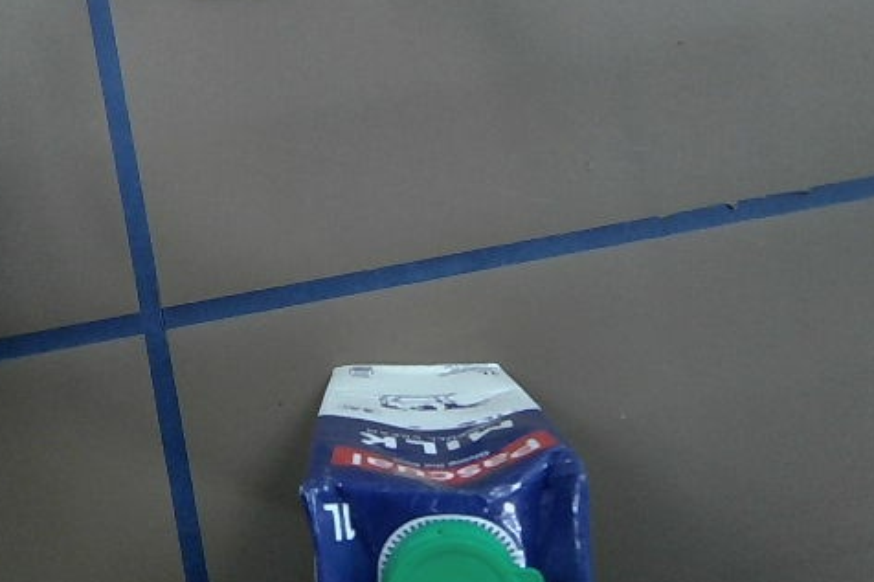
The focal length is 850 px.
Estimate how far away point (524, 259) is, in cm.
38.5
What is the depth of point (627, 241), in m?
0.387
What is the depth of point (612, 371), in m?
0.383
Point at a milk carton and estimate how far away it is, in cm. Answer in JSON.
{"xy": [447, 494], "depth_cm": 19.4}
